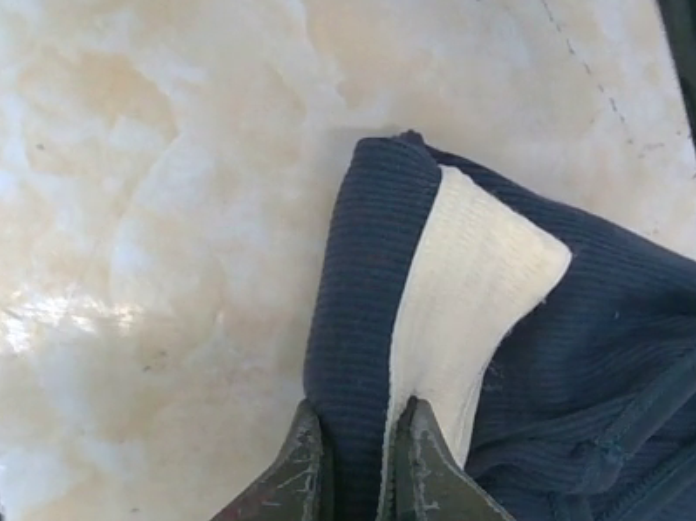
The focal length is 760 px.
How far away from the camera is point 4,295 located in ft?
0.491

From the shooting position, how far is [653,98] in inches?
8.28

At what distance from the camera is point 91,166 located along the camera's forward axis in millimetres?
159

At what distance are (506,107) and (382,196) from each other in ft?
0.201

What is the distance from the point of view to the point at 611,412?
0.159m

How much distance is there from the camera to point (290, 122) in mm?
174

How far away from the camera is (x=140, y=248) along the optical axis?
159 mm

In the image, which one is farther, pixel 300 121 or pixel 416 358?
pixel 300 121

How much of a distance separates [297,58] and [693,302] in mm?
112

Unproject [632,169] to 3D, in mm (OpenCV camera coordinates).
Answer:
(78, -25, 204)

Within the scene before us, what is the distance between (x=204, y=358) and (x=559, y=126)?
0.359 feet

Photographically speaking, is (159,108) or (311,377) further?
(159,108)

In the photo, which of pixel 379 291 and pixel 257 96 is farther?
pixel 257 96

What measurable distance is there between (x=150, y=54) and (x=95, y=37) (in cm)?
1.1

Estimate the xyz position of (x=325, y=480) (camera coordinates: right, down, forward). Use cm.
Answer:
(-0.3, 3.0, 10.0)

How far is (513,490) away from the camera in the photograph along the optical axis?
16.2 cm

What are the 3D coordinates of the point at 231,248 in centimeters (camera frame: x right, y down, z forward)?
(-2.5, -0.2, 16.6)

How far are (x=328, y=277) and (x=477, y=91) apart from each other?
74 millimetres

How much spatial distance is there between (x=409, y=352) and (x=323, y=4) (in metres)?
0.088

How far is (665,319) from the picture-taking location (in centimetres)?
17.8

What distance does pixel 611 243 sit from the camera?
0.171 metres
